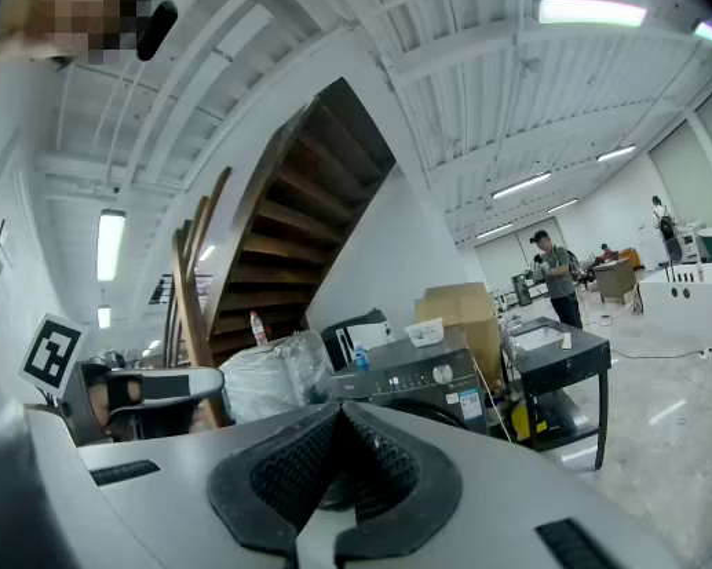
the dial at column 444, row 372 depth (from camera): 63.1 centimetres
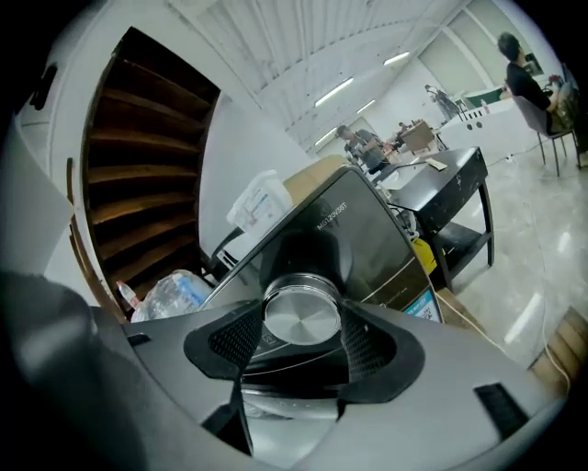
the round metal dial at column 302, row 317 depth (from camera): 9.0 centimetres
